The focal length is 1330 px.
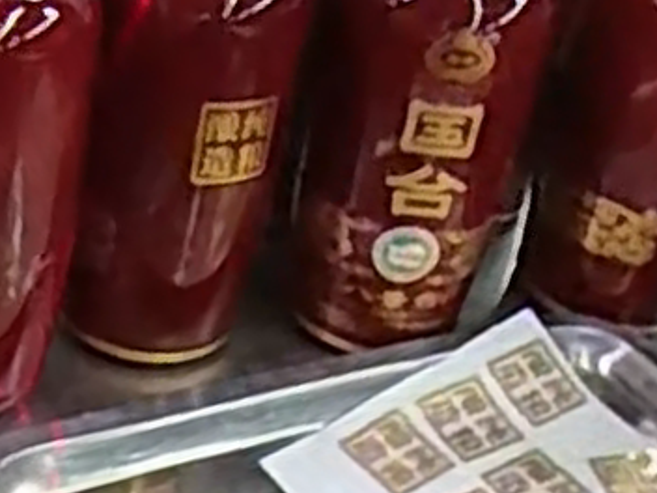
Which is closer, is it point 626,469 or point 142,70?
point 142,70

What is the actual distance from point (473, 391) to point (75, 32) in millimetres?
219

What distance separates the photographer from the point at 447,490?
0.497m

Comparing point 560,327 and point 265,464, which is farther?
point 560,327

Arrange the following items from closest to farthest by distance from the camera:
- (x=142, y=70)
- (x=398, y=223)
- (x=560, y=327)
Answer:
(x=142, y=70) < (x=398, y=223) < (x=560, y=327)

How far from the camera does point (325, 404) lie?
0.510 m

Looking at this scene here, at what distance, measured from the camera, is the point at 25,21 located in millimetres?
402

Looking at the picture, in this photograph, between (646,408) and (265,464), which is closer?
(265,464)

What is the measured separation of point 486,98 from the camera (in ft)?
1.599

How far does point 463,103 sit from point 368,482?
14.1cm

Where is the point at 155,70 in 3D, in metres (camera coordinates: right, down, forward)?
(-0.060, -0.062, 0.461)

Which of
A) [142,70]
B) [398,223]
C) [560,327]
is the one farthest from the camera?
[560,327]

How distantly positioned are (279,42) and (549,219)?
18.8 cm

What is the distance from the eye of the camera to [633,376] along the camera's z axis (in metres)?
0.565

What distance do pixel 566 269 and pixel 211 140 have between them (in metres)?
0.202

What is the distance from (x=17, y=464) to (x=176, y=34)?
0.155 m

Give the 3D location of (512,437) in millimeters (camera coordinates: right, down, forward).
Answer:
(70, 73, 530)

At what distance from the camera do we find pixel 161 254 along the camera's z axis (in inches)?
20.26

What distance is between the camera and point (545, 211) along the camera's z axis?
609mm

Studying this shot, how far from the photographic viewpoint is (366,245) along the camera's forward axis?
1.712 ft

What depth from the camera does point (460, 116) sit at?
489 mm

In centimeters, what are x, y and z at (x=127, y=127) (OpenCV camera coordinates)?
(-7.3, -4.3, 48.0)

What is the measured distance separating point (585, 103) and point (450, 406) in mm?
161
